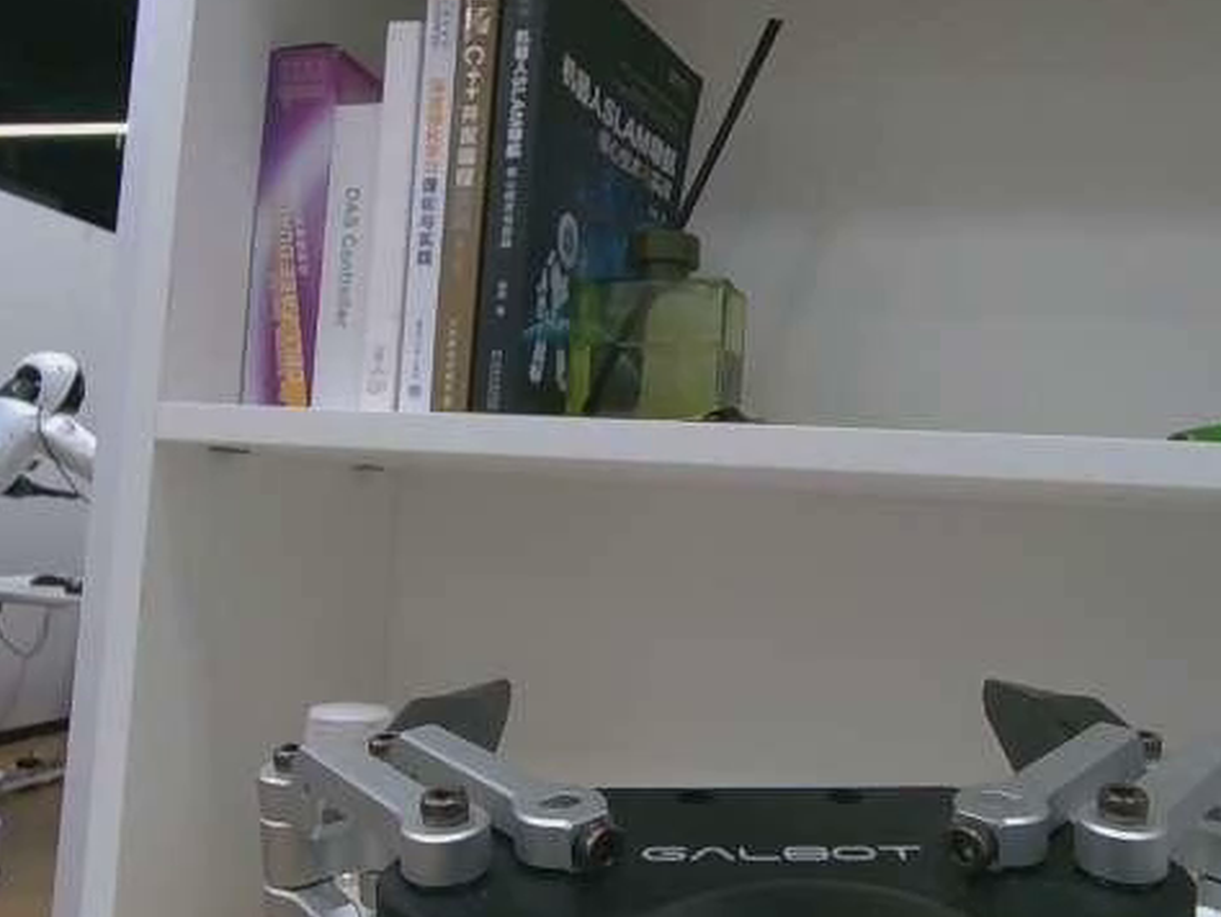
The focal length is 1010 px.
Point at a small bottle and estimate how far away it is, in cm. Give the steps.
Location: (655, 343)
Edges: (573, 319), (743, 327)
Size in pixels = √((743 - 573)² + (327 - 319)²) = 170 px
True size ≈ 9.3 cm
Depth = focal length × true size / size in pixels = 1010 × 9.3 / 170 = 55.3 cm
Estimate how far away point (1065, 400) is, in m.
0.612
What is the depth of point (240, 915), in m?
0.549
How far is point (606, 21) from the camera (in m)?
0.555
